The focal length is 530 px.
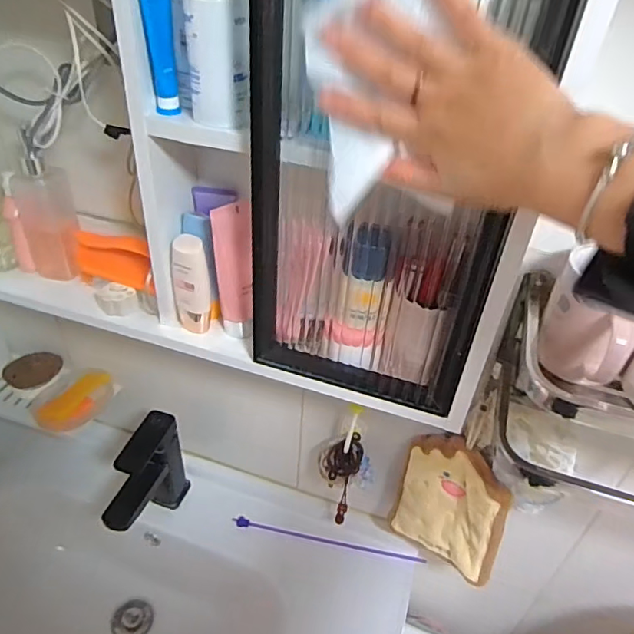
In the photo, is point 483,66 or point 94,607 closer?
point 483,66

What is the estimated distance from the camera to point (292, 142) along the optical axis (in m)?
0.408

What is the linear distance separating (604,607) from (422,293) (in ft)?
2.213

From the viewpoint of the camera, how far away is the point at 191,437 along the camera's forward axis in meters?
0.991

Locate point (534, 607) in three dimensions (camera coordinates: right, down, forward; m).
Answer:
(0.352, 0.470, 0.850)

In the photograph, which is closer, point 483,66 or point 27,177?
point 483,66

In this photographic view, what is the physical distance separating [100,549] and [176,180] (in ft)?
1.923

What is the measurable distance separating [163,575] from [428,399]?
0.550 m

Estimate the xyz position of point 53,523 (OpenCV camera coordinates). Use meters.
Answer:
(-0.394, 0.309, 0.777)

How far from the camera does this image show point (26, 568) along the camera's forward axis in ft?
2.433

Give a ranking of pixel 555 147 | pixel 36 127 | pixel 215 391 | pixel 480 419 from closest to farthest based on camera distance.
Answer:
pixel 555 147 → pixel 36 127 → pixel 480 419 → pixel 215 391

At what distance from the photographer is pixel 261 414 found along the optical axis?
1.053 m

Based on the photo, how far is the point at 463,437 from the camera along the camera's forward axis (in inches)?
24.50

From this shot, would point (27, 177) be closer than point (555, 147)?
No

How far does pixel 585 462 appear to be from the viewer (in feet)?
2.120

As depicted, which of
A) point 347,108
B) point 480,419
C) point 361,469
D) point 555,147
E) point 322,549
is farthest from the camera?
point 322,549

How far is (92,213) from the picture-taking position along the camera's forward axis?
626 millimetres

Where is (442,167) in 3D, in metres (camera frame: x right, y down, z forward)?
(0.080, -0.095, 0.341)

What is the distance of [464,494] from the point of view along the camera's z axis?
2.115 feet

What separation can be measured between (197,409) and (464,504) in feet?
1.741

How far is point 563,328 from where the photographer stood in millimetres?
449

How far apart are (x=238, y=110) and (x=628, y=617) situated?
35.48 inches

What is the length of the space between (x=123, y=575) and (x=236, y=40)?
745 mm
